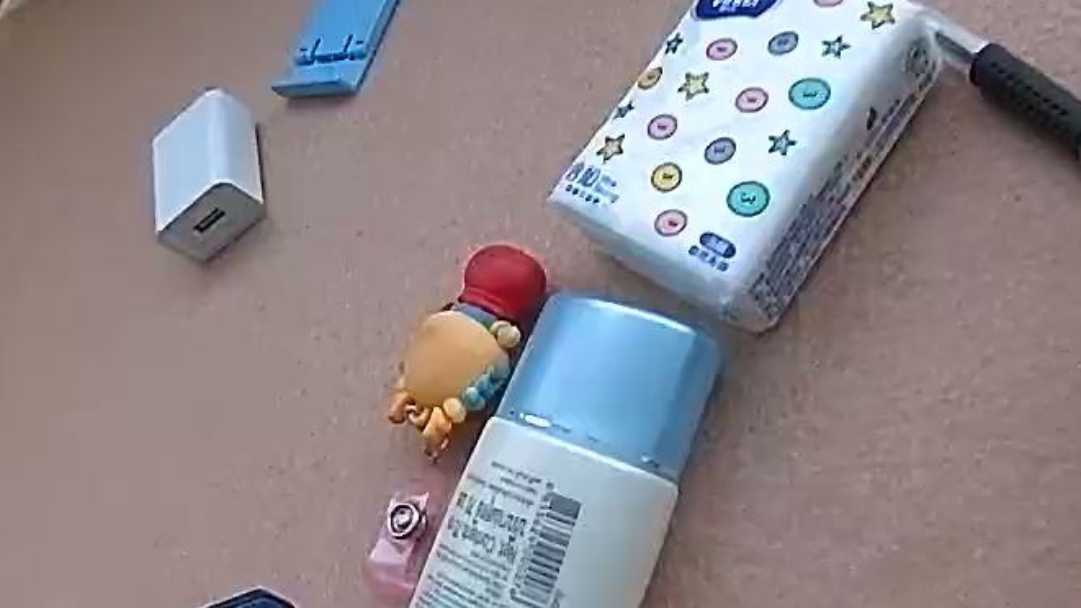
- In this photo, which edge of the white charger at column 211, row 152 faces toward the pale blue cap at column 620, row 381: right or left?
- right
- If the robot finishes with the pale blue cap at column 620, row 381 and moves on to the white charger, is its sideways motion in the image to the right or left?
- left
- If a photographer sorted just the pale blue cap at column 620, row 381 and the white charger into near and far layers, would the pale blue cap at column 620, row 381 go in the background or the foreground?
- the foreground
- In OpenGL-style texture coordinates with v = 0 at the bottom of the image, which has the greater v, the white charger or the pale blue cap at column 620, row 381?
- the white charger
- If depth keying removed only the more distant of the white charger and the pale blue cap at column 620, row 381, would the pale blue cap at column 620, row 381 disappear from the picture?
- no
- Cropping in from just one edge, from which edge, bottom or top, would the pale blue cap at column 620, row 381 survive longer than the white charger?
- top
